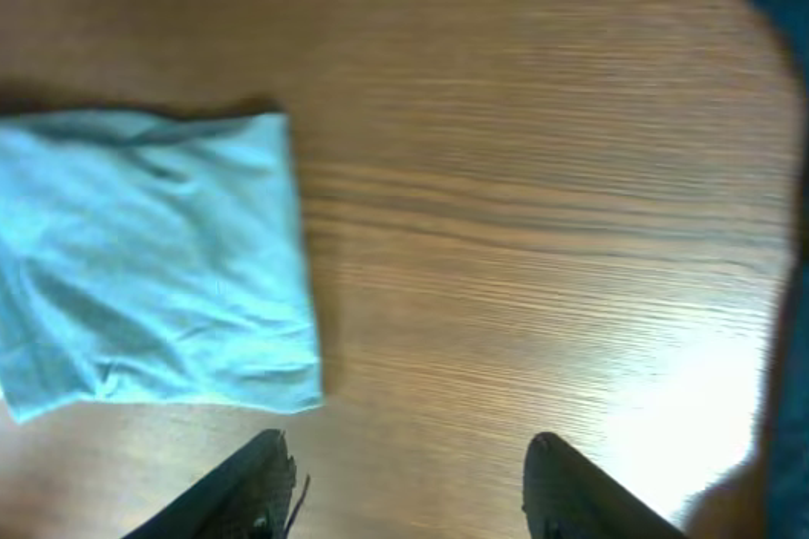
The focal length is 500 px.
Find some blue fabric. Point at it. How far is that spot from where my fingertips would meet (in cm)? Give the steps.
Where the fingertips would meet: at (406, 456), depth ≈ 9.5 cm
Blue fabric: at (113, 247), depth ≈ 26.6 cm
Forward = object depth - fingertip depth = 26.6 - 9.5 = 17.1 cm
Right of the fingertips ≈ -15.8 cm
Down from the fingertips ≈ -4.9 cm
Total distance = sqrt(forward^2 + right^2 + down^2) = sqrt(17.1^2 + (-15.8)^2 + (-4.9)^2) = 23.8 cm
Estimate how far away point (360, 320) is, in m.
0.26
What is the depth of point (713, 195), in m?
0.20
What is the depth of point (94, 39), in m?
0.24
